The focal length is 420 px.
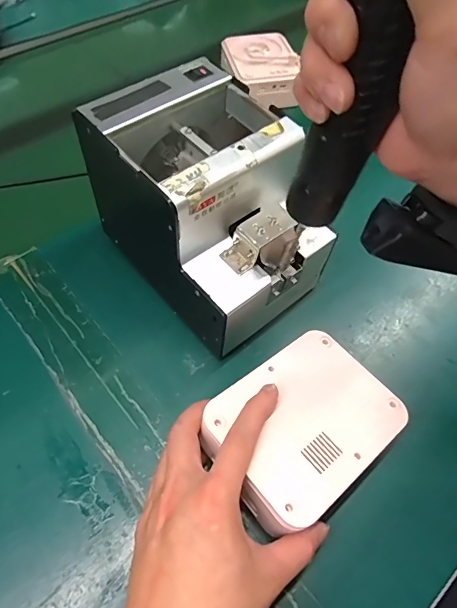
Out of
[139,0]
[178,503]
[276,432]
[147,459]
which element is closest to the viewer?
[178,503]

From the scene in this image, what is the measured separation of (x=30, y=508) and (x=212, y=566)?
0.163 m

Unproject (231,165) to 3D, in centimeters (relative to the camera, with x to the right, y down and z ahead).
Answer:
(0.2, -9.5, 29.0)

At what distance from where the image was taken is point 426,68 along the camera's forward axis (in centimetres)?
15.3

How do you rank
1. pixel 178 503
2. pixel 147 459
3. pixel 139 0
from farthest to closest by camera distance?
pixel 139 0, pixel 147 459, pixel 178 503

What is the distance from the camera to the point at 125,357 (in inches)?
14.51

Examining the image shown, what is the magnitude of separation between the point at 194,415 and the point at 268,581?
10.9cm

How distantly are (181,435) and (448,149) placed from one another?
223mm

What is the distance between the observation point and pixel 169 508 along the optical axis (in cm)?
24.2

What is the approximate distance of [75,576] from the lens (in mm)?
285

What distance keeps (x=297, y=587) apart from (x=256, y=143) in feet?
1.013

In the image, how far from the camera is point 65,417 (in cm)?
34.0

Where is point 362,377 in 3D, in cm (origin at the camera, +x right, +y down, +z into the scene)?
(10.2, 5.6, 32.1)

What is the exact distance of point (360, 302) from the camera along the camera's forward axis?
1.338 ft

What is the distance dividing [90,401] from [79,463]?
4.8 cm

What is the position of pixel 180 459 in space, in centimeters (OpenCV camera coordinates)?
(-3.0, 9.8, 26.7)

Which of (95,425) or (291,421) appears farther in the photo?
(95,425)

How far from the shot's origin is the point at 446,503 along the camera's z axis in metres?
0.324

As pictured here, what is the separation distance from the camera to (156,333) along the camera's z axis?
382 mm

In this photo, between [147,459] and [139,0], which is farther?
[139,0]

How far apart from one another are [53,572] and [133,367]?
0.153 meters

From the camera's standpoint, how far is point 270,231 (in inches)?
12.47
